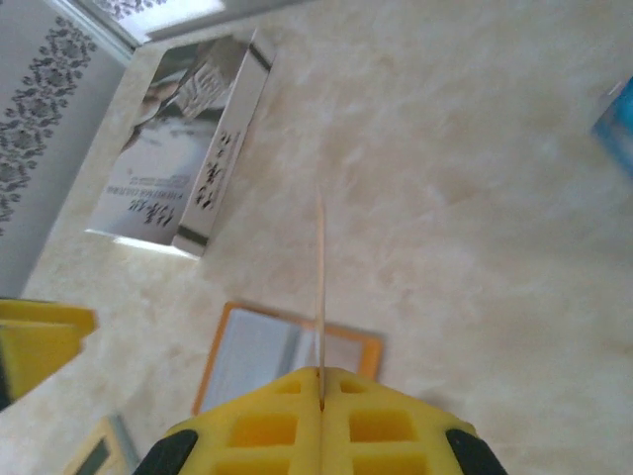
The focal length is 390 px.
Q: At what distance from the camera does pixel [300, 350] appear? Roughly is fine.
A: 13 in
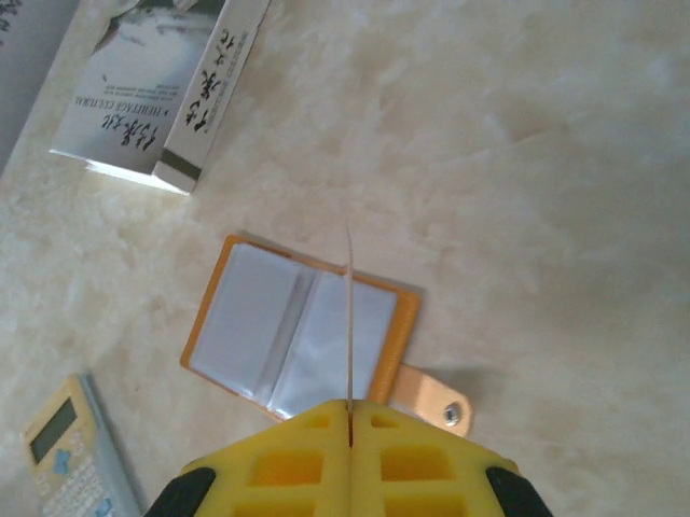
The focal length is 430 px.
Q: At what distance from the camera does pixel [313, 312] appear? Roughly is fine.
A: 11 in
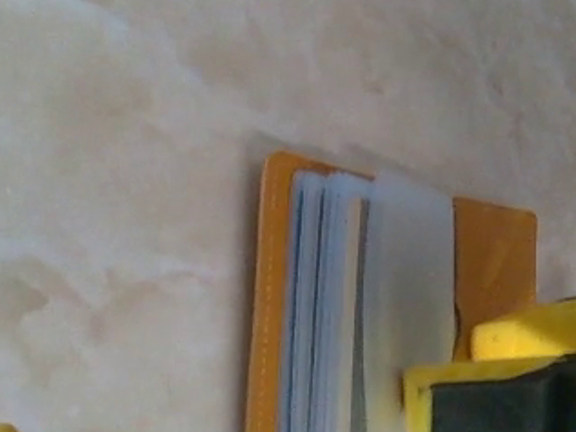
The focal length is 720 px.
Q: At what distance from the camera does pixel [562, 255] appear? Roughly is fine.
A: 14 in
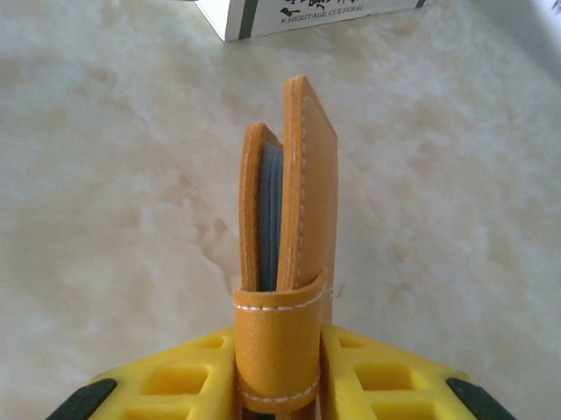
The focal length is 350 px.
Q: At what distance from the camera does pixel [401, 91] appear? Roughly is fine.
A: 12 in
